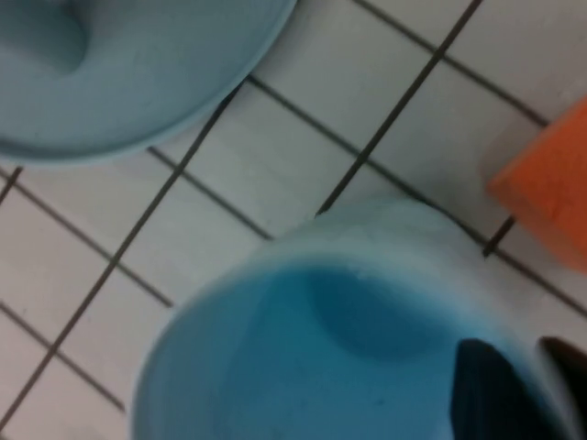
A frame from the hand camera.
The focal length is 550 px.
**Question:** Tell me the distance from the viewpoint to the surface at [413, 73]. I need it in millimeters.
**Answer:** 203 mm

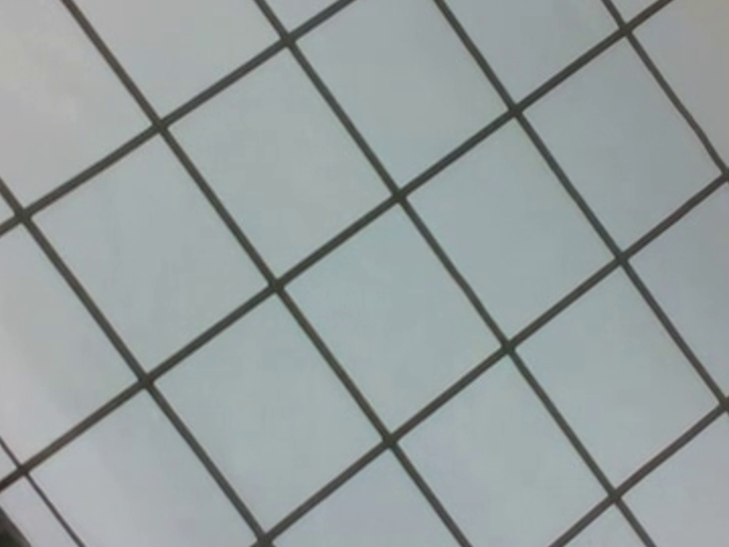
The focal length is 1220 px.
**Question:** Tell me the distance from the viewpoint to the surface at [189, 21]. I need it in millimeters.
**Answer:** 294 mm

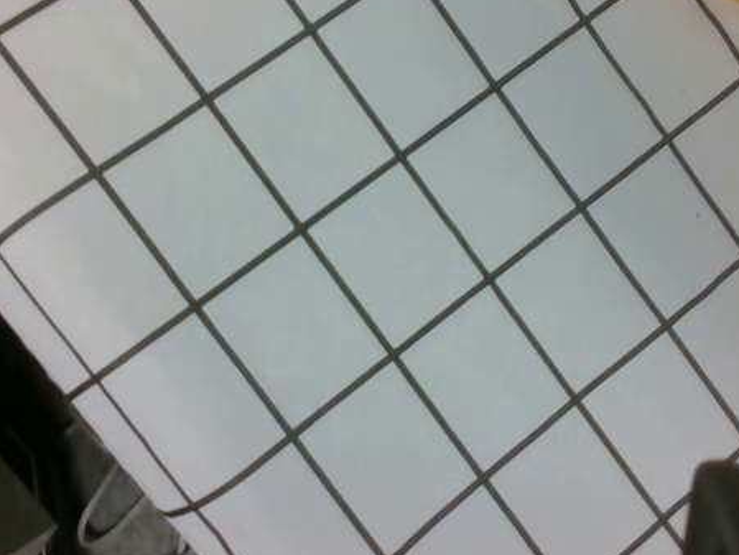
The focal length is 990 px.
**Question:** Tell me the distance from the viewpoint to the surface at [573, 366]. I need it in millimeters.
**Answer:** 315 mm

